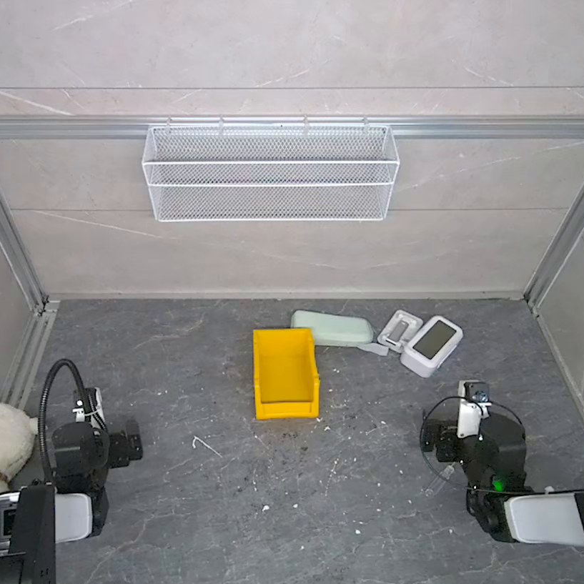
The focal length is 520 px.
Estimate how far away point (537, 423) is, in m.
1.02
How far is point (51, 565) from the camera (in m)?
0.50
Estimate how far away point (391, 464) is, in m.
0.96
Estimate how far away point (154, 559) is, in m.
0.86
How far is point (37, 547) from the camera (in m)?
0.47
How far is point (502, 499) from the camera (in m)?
0.70
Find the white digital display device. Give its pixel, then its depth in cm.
(437, 341), 109.4 cm
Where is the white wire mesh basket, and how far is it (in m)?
(221, 170), 0.923 m
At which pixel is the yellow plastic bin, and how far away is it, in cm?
(286, 377), 106.1 cm
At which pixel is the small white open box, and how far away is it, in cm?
(396, 334), 114.4 cm
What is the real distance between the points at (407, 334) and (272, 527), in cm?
51.6
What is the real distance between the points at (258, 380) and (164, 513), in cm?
29.1
